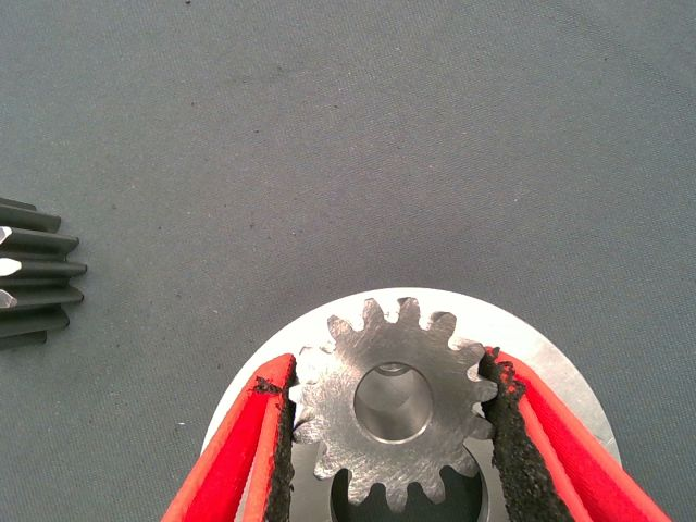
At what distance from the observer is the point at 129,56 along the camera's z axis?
0.477 ft

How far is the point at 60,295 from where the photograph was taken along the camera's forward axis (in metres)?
0.134

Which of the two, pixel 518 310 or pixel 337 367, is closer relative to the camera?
pixel 337 367

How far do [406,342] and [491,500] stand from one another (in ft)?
0.287

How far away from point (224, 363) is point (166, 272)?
3.7cm

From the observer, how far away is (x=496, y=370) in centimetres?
8.1

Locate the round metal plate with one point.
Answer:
(543, 359)

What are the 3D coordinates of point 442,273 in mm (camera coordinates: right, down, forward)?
(30, 6, 142)

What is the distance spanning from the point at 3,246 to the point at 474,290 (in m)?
0.143

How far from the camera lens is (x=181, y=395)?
14.1 centimetres

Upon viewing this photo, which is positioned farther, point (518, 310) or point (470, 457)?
point (518, 310)

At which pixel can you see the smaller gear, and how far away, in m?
(392, 436), 0.079 m

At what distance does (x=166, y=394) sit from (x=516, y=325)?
0.118 m

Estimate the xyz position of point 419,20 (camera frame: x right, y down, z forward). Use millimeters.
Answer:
(23, -83, 146)

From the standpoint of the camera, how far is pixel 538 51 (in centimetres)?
14.5

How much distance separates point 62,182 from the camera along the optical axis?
0.144 metres

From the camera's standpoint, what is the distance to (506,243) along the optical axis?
0.467ft

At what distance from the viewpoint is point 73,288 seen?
5.57 inches
